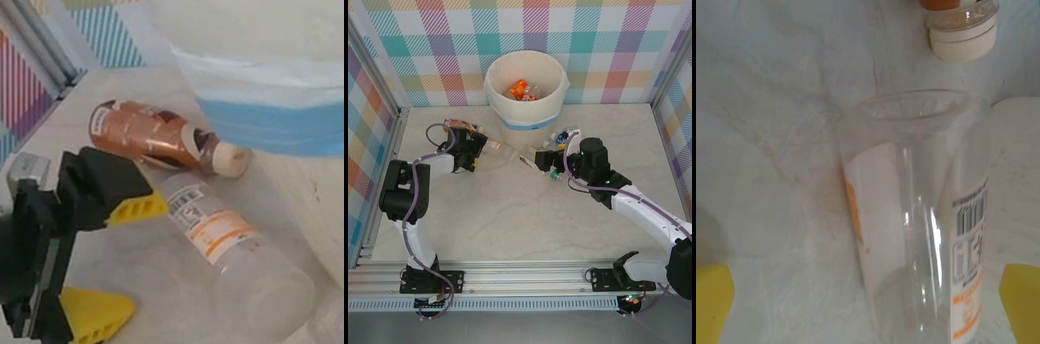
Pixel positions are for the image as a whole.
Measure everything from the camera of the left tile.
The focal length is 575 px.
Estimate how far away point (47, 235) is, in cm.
33.7
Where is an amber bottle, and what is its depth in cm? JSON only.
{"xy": [156, 133], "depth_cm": 52.0}
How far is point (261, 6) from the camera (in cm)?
19.1
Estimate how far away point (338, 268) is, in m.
0.37
